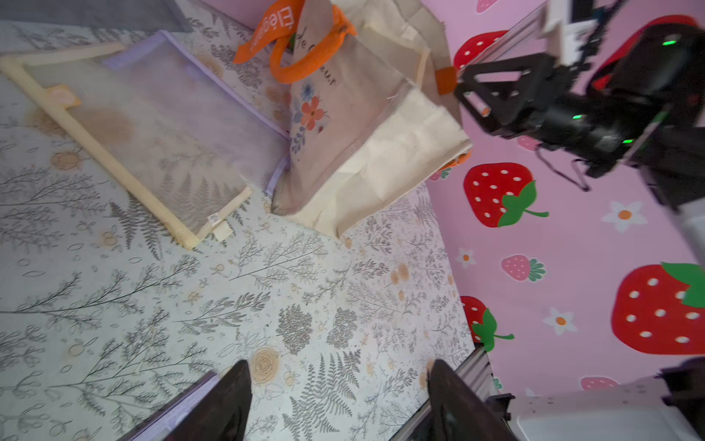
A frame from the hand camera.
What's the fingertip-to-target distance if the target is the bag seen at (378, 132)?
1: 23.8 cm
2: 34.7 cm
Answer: 1: 23.8 cm
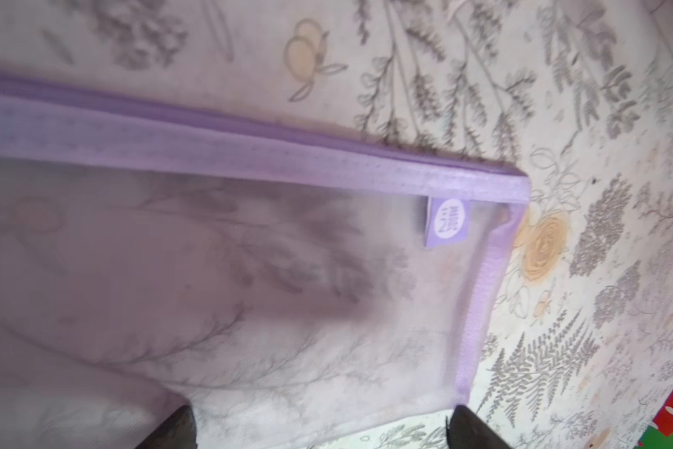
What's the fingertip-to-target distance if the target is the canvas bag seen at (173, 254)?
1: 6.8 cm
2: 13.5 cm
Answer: 1: 6.8 cm
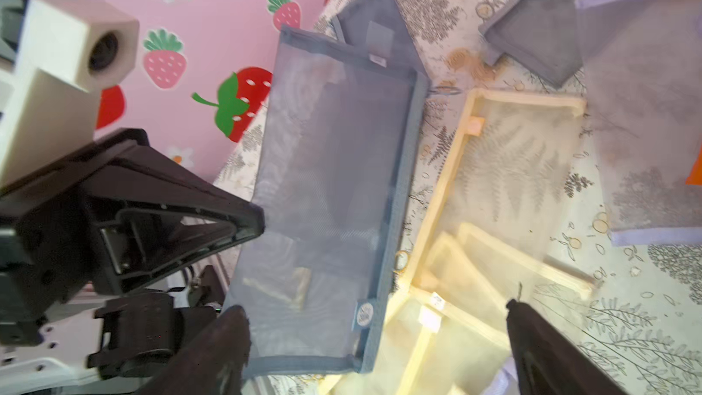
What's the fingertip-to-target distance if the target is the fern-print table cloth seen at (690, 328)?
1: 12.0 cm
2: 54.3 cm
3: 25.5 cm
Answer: 3: 25.5 cm
